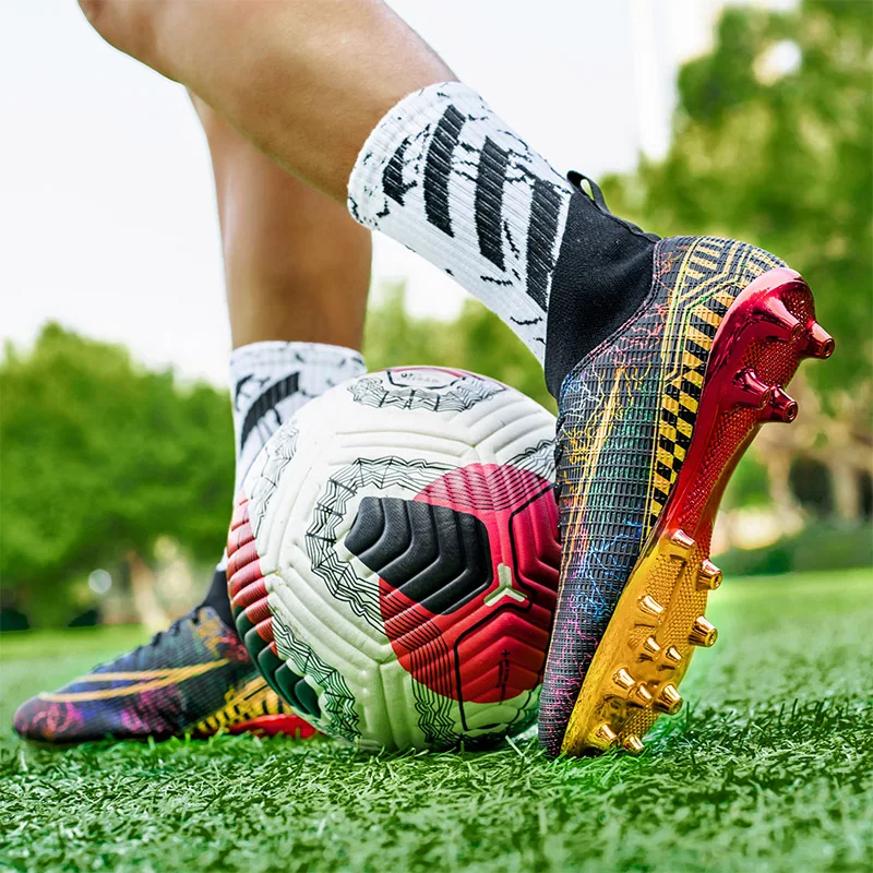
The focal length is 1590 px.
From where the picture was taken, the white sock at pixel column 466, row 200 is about 86 centimetres away.
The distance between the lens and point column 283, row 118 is 87 centimetres.
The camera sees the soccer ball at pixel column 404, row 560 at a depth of 89 centimetres.
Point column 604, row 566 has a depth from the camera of 82 centimetres.
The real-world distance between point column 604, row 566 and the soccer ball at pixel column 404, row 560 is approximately 12 centimetres.
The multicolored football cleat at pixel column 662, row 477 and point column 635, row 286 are 10 centimetres apart.
